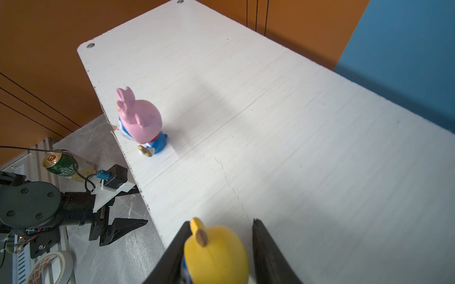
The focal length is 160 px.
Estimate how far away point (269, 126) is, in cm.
13.4
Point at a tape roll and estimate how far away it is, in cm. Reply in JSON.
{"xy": [65, 257], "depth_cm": 40.8}
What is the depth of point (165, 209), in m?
0.11
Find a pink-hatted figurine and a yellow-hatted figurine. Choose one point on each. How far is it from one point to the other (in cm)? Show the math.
Pink-hatted figurine: at (139, 125), depth ≈ 10.0 cm
Yellow-hatted figurine: at (215, 259), depth ≈ 6.0 cm
Gap across the image ≈ 7.1 cm
Depth gap = 10.0 - 6.0 = 4.0 cm
Distance = √(gap across the image² + depth gap²) = √(7.1² + 4.0²) = 8.1 cm
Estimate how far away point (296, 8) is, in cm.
33.9
